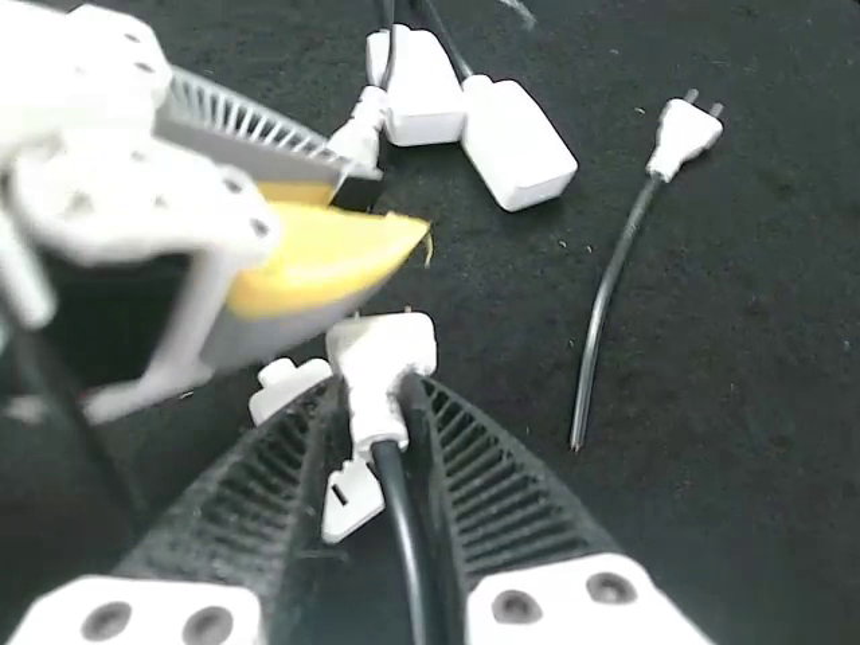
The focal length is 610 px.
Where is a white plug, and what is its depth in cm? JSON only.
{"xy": [518, 153], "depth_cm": 23.2}
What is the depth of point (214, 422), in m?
0.20
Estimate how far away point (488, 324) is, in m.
0.22
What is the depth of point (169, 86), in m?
0.12
